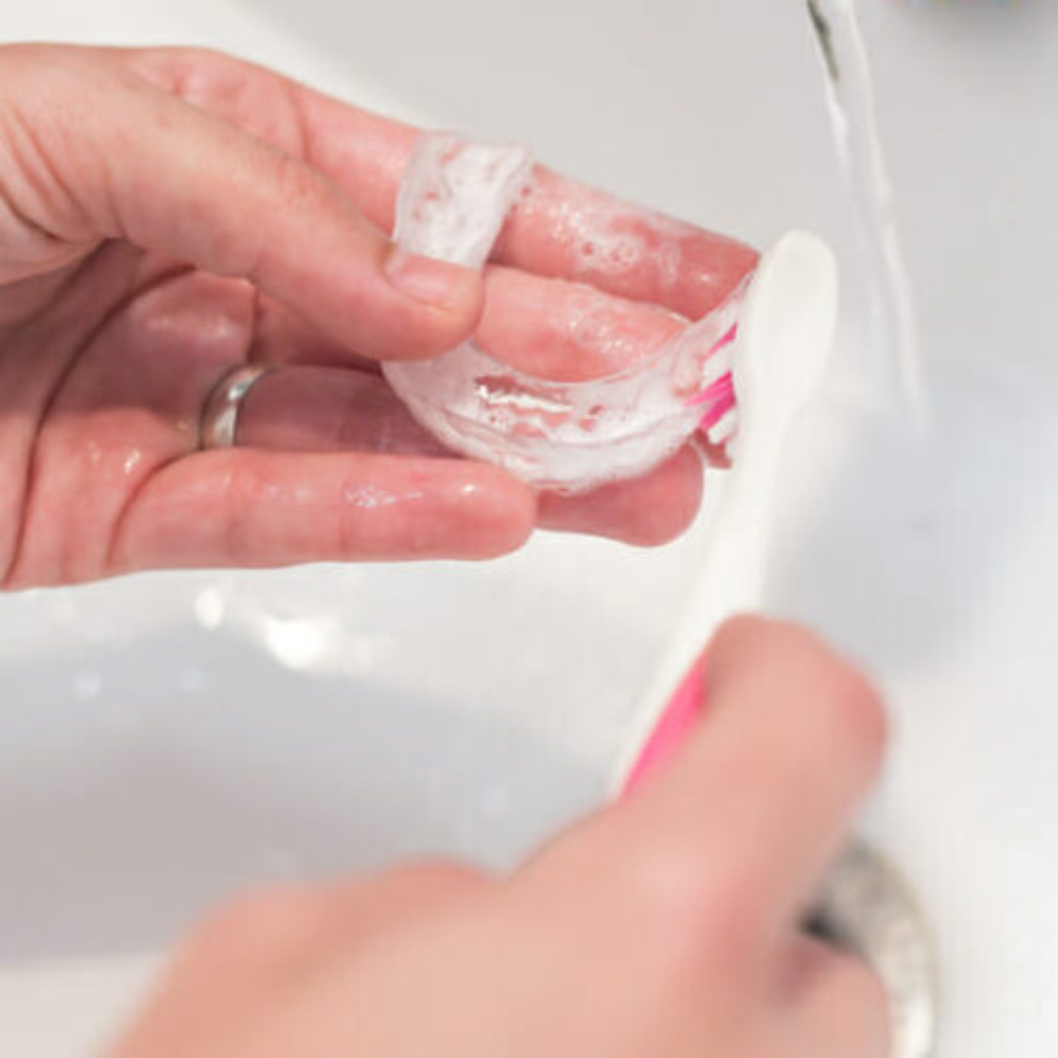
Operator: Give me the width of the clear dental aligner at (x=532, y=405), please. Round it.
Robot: 6 centimeters
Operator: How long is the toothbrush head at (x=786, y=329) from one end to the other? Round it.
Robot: 3 centimeters
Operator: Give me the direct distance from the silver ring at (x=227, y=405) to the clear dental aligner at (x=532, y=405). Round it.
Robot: 5 centimeters
